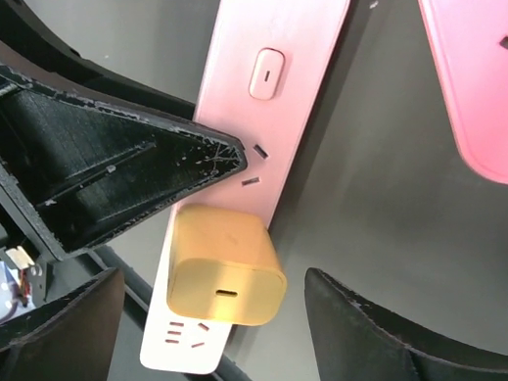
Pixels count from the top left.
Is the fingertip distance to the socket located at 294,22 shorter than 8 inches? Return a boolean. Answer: True
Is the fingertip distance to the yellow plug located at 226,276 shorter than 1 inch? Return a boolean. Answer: True
